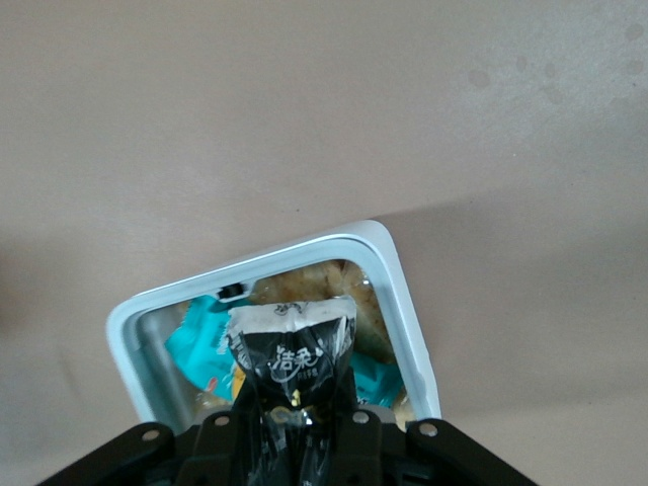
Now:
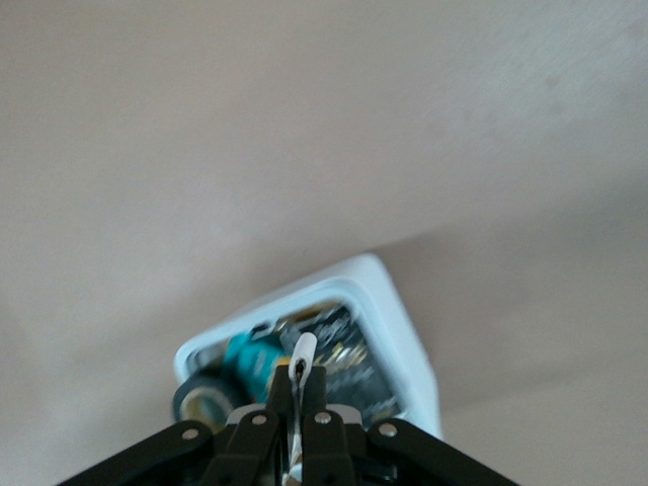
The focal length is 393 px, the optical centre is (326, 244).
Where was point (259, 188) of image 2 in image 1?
[251, 126]
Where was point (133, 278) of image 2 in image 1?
[82, 220]
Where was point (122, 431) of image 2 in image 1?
[50, 401]
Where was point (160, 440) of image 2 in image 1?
on the gripper
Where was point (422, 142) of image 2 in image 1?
[460, 91]
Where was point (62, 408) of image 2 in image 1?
out of view
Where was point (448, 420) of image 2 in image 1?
hidden
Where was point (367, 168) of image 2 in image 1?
[386, 116]
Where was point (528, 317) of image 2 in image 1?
[554, 319]
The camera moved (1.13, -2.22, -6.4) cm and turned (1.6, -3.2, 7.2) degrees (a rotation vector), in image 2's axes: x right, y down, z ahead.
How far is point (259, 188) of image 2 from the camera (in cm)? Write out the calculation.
In image 1: (251, 126)
Lens distortion: small
Corrected for the turn = (251, 126) rotated by (-1.6, 3.2, -7.2) degrees = (261, 148)
Shift in y = 148 − 188 = -40 px
Pixels from centre = 148 − 244 = -96 px
Depth = (focal length × move down − pixels from centre × move ahead) ÷ shift = (393 × (-2.22) − (-96) × (-6.4)) ÷ (-40) = (-872.46 − 614.4) ÷ (-40) = -1486.86 ÷ (-40) = 37.2 cm
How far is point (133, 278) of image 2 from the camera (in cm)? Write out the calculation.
In image 1: (82, 220)
Lens distortion: small
Corrected for the turn = (82, 220) rotated by (-1.6, 3.2, -7.2) degrees = (111, 260)
Shift in x = 111 − 133 = -22 px
Pixels from centre = 111 − 326 = -215 px
Depth = (focal length × move right − pixels from centre × move ahead) ÷ shift = (393 × 1.13 − (-215) × (-6.4)) ÷ (-22) = (444.09 − 1376) ÷ (-22) = -931.91 ÷ (-22) = 42.4 cm
